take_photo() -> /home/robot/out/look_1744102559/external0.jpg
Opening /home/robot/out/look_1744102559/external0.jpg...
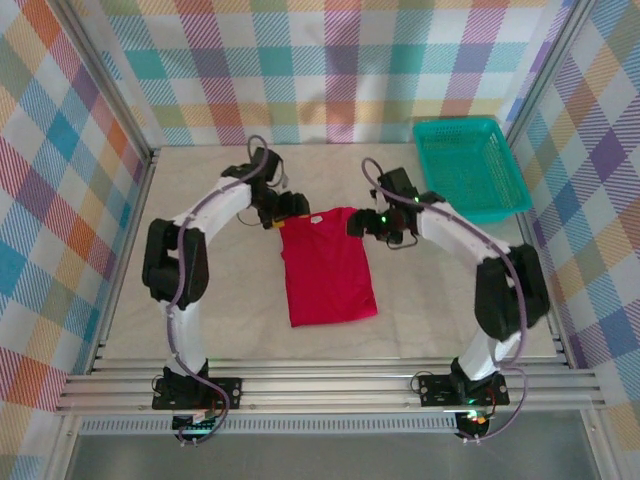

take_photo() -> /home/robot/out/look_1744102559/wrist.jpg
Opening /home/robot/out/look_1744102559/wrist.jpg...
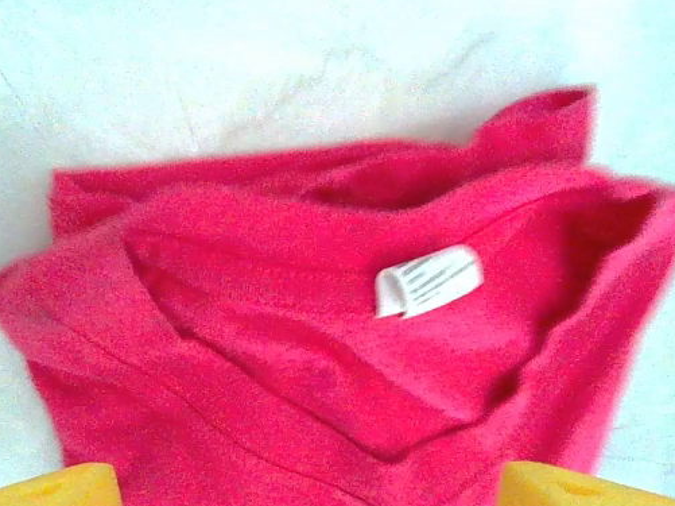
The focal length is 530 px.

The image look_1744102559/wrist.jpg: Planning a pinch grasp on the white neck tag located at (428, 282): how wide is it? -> 0.6 in
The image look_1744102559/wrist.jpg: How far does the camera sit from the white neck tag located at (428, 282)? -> 5.8 in
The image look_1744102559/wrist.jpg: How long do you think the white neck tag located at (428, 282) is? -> 1.3 in
